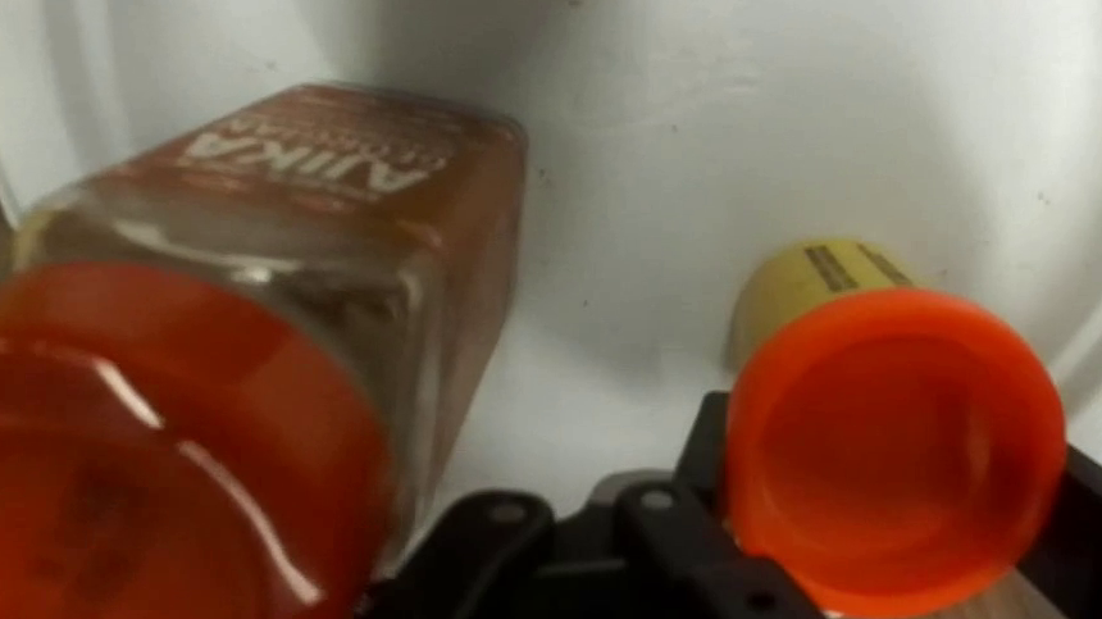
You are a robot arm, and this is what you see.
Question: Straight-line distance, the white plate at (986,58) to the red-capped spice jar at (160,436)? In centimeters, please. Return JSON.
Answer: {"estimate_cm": 14.2}

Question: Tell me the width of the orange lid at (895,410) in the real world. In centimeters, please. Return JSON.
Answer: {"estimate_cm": 4.9}

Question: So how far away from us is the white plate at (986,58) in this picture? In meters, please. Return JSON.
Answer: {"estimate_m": 0.165}

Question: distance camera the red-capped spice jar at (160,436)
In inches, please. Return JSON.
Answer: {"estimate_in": 2.9}

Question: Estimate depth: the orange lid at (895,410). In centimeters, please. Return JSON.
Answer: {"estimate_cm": 14.1}

